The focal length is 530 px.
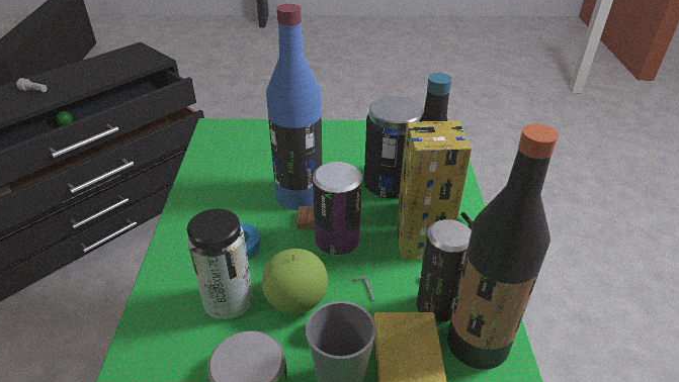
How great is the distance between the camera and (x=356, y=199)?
696mm

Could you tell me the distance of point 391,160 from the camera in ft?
2.611

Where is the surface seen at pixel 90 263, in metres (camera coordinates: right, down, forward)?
(-0.752, 0.220, 1.613)

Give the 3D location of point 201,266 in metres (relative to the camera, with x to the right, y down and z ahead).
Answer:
(-0.155, 0.085, 0.599)

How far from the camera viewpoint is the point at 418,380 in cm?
55.9

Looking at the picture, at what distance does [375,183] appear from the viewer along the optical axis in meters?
0.834

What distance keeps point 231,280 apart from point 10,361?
1.066 m

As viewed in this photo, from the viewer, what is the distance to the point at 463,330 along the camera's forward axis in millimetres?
582

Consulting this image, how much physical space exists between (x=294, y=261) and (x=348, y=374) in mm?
161

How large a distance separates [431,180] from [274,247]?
25.3 centimetres

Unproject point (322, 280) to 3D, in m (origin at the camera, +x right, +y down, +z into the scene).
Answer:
(-0.021, 0.109, 0.639)

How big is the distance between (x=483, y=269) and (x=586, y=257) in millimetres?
1300

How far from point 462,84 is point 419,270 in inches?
78.36

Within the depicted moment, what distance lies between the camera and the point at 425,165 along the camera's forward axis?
639 mm

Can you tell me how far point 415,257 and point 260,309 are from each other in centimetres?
22.7

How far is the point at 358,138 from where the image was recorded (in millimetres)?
988

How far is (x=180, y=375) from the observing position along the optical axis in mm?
599

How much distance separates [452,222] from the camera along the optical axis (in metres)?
0.604
